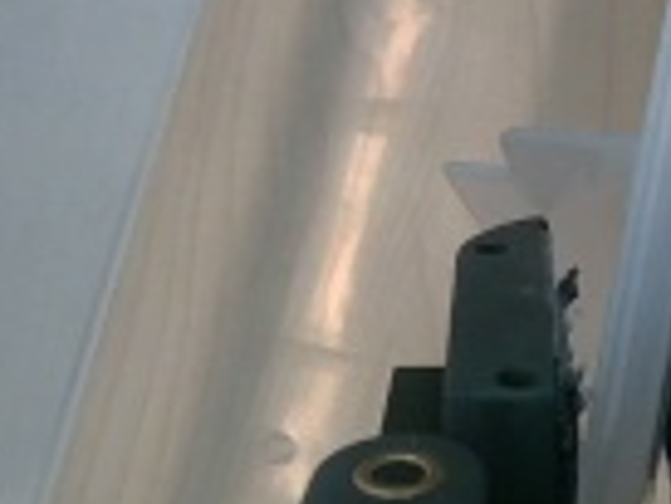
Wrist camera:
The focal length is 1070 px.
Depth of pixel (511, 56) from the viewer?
20.5 centimeters
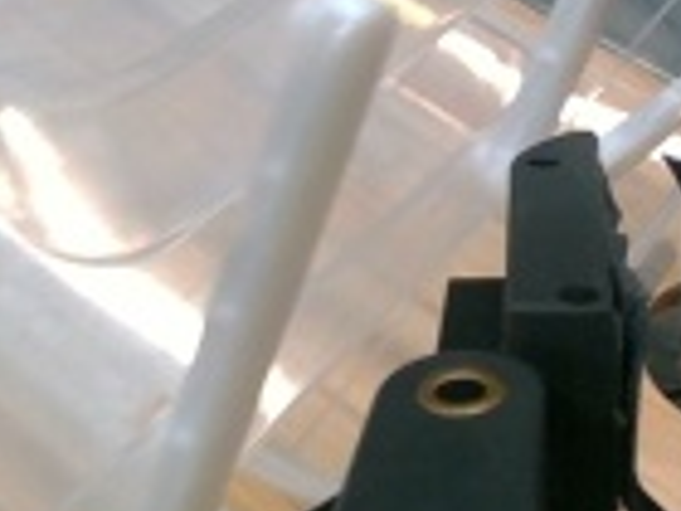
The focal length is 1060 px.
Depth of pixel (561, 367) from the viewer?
7.8 centimeters
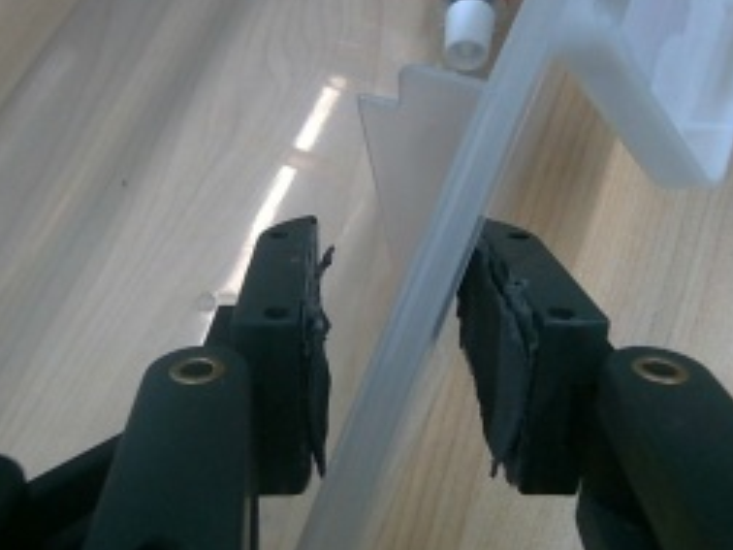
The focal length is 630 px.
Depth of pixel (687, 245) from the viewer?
17.5 centimeters
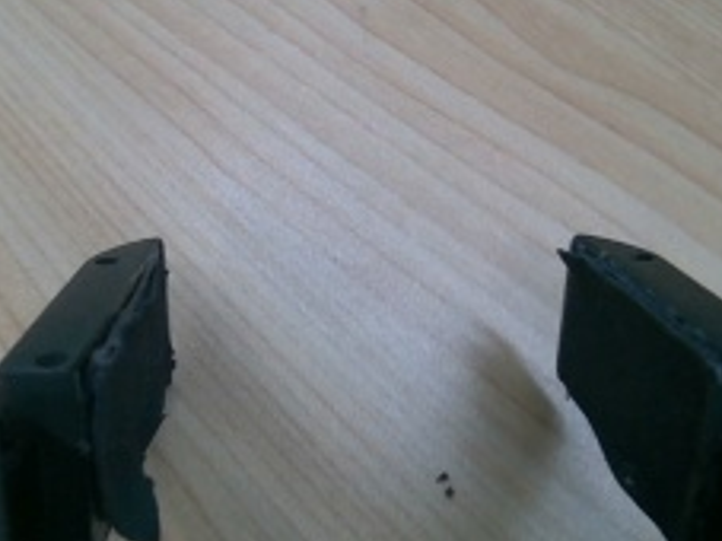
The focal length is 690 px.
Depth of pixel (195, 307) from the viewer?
11.2 centimeters
